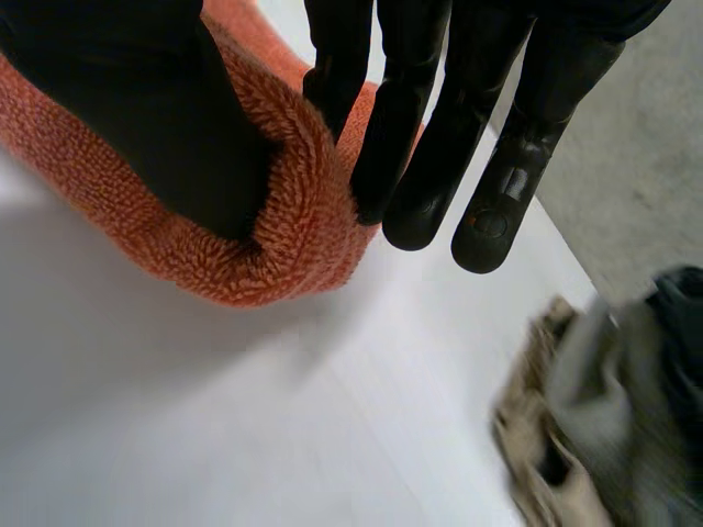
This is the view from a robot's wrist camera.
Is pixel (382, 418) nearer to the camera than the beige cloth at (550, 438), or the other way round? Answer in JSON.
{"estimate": "pixel (382, 418)"}
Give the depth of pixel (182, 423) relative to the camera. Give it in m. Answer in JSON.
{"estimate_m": 0.137}
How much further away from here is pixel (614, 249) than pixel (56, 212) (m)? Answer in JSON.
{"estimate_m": 0.467}
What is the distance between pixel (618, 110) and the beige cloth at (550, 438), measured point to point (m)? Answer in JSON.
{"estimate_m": 0.489}
